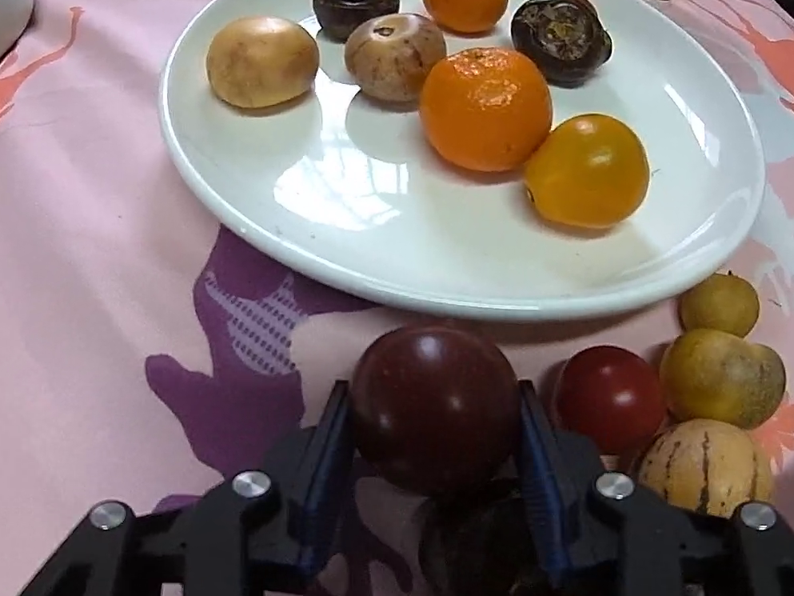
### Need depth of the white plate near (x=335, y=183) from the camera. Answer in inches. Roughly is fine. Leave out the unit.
7

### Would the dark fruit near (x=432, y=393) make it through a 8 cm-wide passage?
yes

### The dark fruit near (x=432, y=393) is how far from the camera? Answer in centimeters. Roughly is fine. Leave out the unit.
10

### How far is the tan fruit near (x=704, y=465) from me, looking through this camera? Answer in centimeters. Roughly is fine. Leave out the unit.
10

